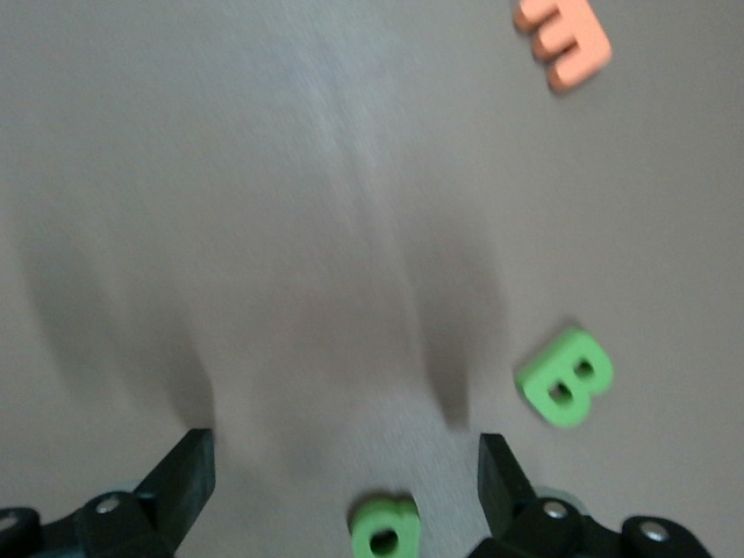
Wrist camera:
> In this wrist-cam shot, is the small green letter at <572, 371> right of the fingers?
yes
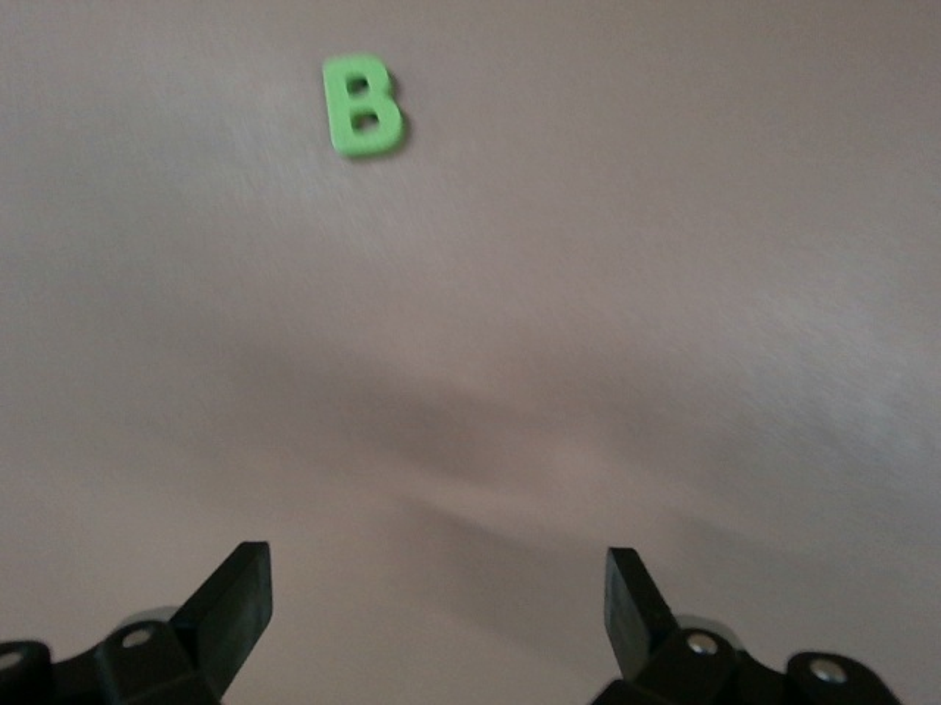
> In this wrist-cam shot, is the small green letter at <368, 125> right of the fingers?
no
